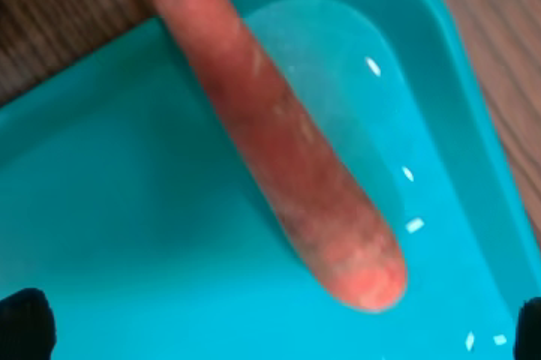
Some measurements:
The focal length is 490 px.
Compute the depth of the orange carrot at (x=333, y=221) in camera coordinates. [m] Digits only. 0.139
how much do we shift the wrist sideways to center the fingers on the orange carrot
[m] right by 0.014
